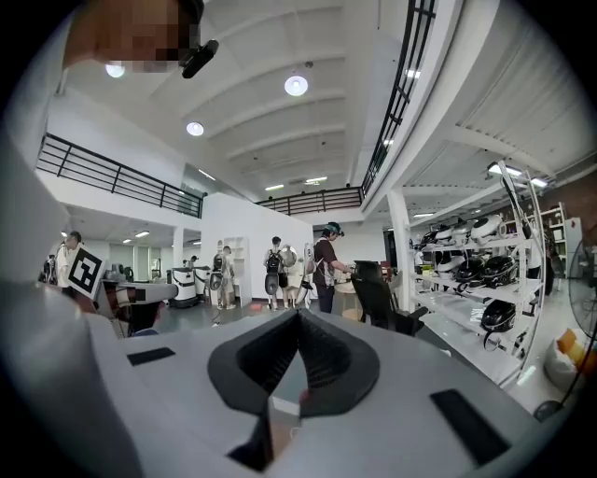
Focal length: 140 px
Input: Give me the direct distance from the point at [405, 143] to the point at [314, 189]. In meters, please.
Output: 7.15 meters
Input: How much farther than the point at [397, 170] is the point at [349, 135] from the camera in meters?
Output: 2.76 meters
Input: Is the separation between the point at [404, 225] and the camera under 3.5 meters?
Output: yep
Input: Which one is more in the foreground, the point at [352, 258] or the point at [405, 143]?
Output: the point at [405, 143]
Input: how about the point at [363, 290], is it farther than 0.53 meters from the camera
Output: yep
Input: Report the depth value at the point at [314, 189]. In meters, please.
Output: 8.40 meters
